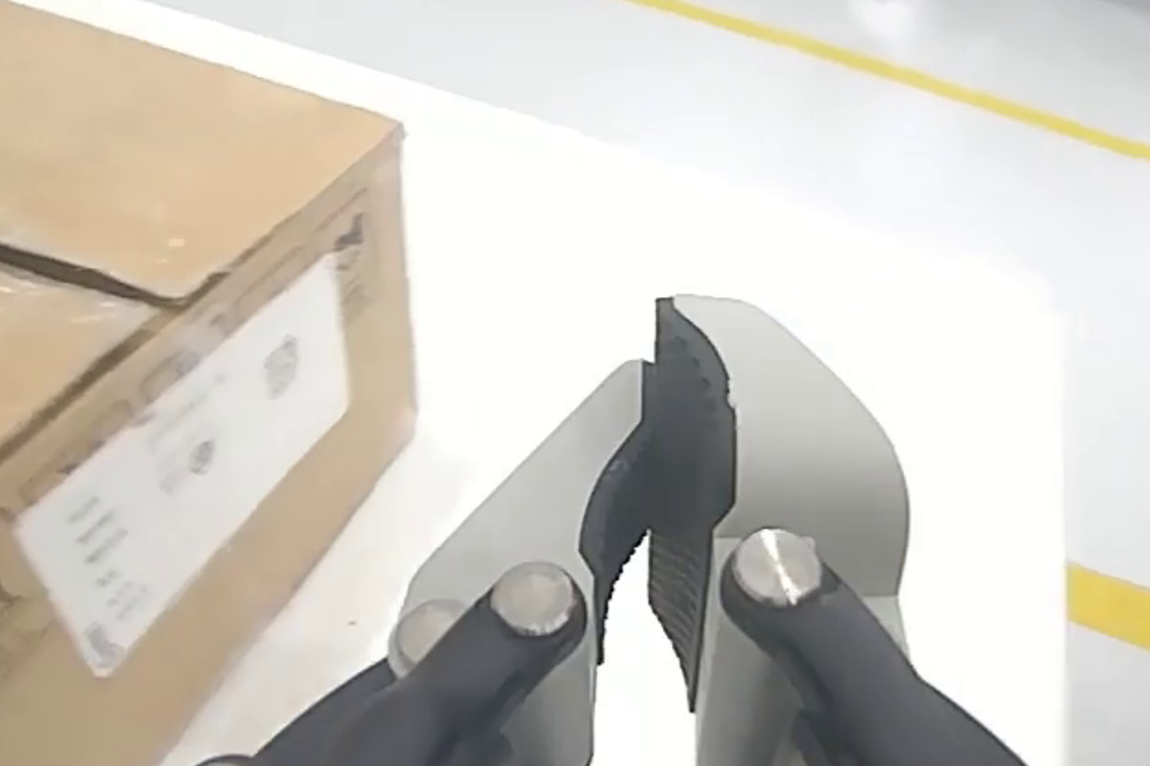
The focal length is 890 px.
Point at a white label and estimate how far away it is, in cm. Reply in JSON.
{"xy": [138, 518], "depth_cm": 25.4}
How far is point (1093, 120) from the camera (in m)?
2.268
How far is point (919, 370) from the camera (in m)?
0.522
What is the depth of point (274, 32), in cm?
190.8
